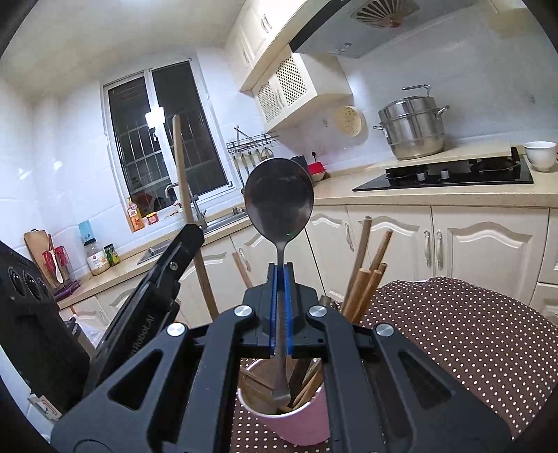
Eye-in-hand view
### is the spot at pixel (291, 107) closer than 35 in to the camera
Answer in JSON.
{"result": false}

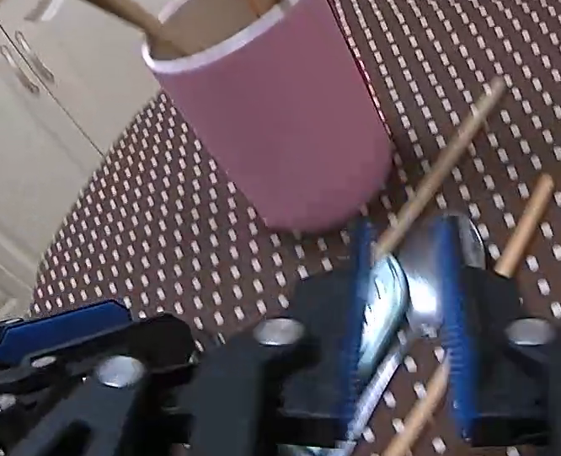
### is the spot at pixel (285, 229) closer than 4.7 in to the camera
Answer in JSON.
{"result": false}

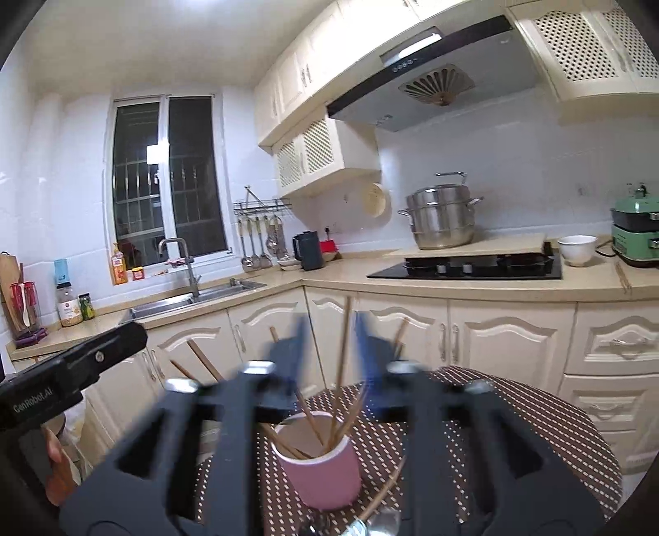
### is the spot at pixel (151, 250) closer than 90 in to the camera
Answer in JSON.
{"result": true}

